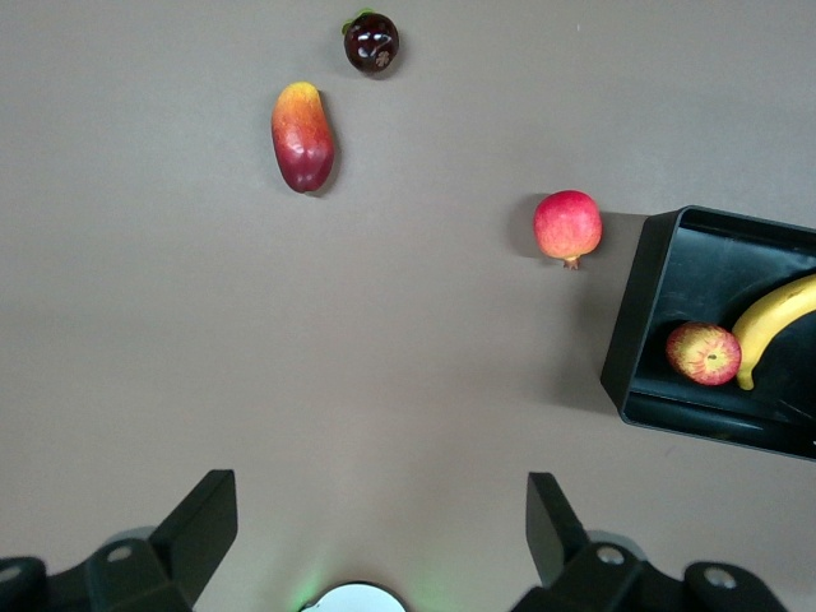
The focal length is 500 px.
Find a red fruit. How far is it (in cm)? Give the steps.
Pixel: (568, 226)
Edge pixels: (544, 252), (591, 198)
Size in pixels = sqrt((591 - 544)**2 + (252 - 198)**2) = 72 px
Real size ~ 7.6 cm
Depth = focal length * real size / size in pixels = 500 * 7.6 / 72 = 52.8 cm
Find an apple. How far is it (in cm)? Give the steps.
Pixel: (704, 351)
Edge pixels: (690, 379), (717, 325)
Size in pixels = sqrt((717 - 690)**2 + (379 - 325)**2) = 60 px
Real size ~ 6.9 cm
Depth = focal length * real size / size in pixels = 500 * 6.9 / 60 = 57.5 cm
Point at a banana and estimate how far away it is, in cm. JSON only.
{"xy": [788, 302], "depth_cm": 56.4}
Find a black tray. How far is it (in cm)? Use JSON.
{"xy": [706, 262], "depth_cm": 60.5}
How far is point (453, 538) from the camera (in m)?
0.696
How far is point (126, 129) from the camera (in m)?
0.608
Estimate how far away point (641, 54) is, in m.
0.563
